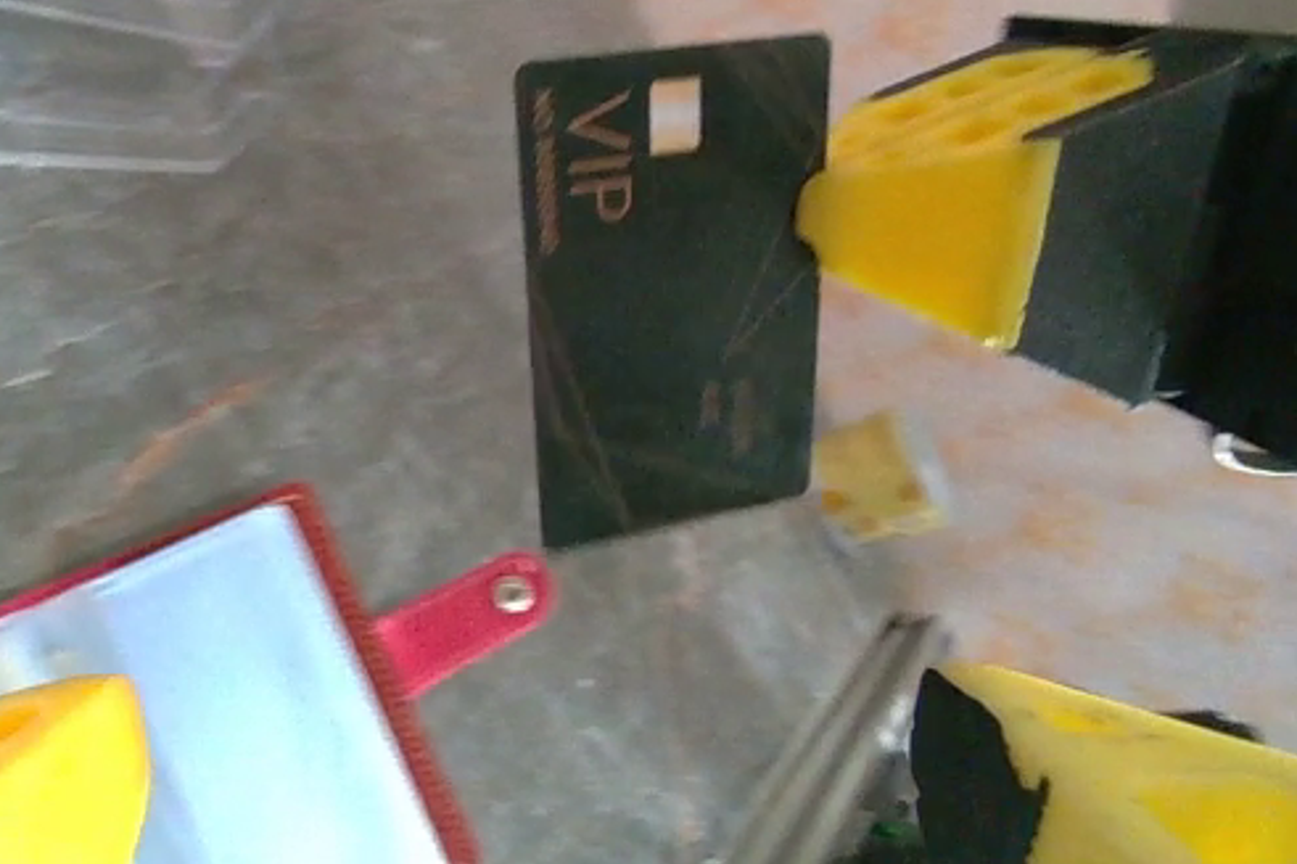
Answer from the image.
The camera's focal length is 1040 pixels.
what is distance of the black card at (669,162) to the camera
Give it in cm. 16.3 centimeters
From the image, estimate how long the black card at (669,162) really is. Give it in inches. 3.2 inches
